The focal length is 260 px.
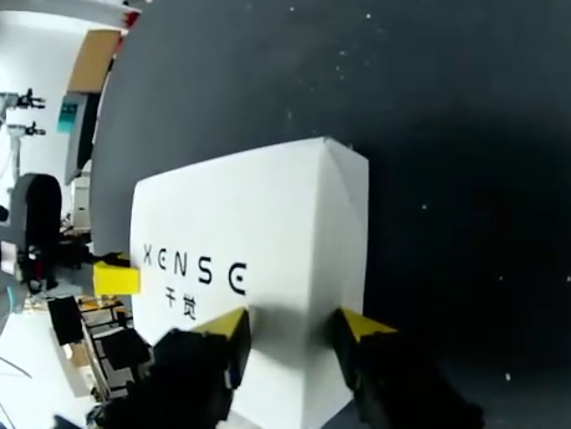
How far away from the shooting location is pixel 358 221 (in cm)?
11.5

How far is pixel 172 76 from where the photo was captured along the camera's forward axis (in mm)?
275

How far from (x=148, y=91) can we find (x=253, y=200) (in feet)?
1.117

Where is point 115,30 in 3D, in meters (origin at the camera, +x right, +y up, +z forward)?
(-0.858, 0.911, 0.843)

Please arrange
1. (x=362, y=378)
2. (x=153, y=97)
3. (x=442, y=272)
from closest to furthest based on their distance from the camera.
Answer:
1. (x=362, y=378)
2. (x=442, y=272)
3. (x=153, y=97)

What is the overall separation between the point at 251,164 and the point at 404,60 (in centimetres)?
10.1

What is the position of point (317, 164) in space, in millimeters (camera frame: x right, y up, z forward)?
(12, 18, 95)

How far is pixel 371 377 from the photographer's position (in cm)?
6.1

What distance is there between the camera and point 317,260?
0.095 metres

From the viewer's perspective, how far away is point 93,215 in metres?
0.560

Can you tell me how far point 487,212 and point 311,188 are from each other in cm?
8.3

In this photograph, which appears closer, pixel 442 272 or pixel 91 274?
pixel 442 272

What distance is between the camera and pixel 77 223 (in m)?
2.052

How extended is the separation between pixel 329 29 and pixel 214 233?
149mm

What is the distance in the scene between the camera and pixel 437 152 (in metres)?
0.108

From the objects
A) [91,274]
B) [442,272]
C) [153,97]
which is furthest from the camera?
[153,97]

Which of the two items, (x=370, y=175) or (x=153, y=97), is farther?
(x=153, y=97)

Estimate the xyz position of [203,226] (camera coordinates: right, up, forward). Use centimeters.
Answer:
(-4.2, -0.7, 13.0)

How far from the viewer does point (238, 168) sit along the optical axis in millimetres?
118

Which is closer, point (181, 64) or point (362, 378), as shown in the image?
point (362, 378)

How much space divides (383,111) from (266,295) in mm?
108

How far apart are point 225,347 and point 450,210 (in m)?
0.110

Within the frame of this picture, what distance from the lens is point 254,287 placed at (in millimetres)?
107
